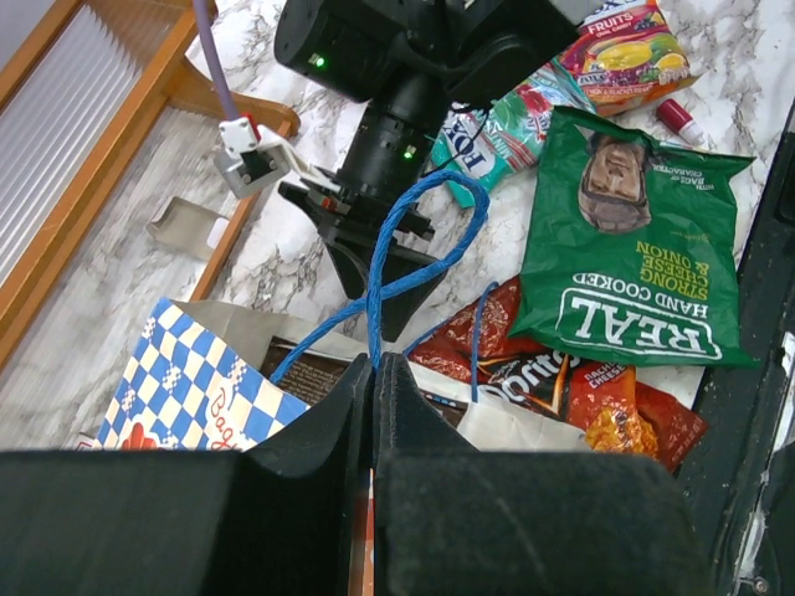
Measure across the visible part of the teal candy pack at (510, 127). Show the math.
True size ~ 15.0 cm
Endpoints: (450, 163), (578, 88)
Size in pixels = sqrt((578 - 450)**2 + (163 - 88)**2) = 148 px
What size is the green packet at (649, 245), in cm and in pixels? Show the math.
True size ~ 18.7 cm
Endpoints: (530, 224), (732, 260)
Size in pixels = sqrt((732 - 530)**2 + (260 - 224)**2) = 205 px
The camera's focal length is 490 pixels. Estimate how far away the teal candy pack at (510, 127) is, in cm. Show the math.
Distance from the camera = focal length * true size / size in pixels = 490 * 15.0 / 148 = 49.7 cm
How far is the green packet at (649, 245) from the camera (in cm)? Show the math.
Distance from the camera = focal length * true size / size in pixels = 490 * 18.7 / 205 = 44.7 cm
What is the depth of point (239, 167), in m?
0.303
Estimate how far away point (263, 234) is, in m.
0.516
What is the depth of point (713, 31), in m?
0.557
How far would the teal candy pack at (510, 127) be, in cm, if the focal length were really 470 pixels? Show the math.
Distance from the camera = focal length * true size / size in pixels = 470 * 15.0 / 148 = 47.6 cm
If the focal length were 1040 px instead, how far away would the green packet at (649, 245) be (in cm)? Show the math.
Distance from the camera = focal length * true size / size in pixels = 1040 * 18.7 / 205 = 94.9 cm
